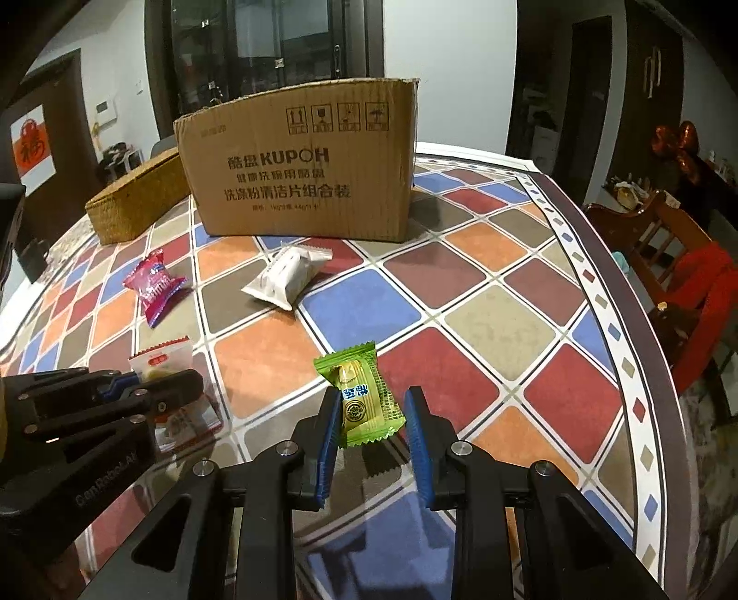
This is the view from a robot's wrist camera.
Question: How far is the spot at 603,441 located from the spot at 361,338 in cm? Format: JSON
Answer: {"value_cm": 17.9}

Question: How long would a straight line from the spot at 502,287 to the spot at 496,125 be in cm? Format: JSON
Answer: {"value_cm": 126.2}

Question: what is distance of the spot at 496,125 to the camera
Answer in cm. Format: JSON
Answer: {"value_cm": 101.0}

